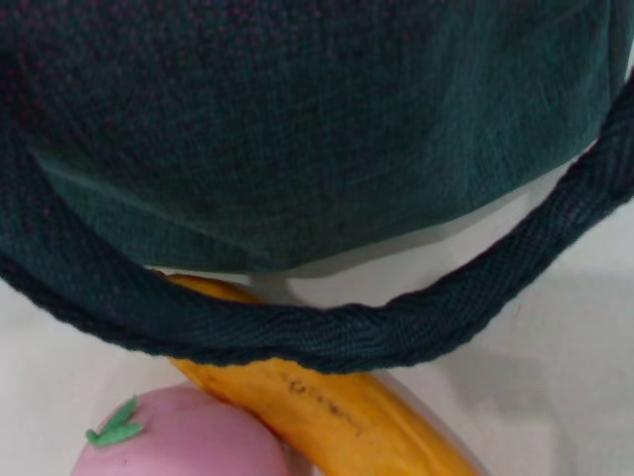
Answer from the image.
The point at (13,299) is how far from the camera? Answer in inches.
Approximately 9.1 inches.

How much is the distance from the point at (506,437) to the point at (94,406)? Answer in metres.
Approximately 0.146 metres.

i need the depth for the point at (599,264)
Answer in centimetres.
Approximately 21.6 centimetres.

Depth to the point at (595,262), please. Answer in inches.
Approximately 8.5 inches.

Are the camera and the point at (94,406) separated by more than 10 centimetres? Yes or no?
Yes.

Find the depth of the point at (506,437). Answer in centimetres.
Approximately 20.4 centimetres.

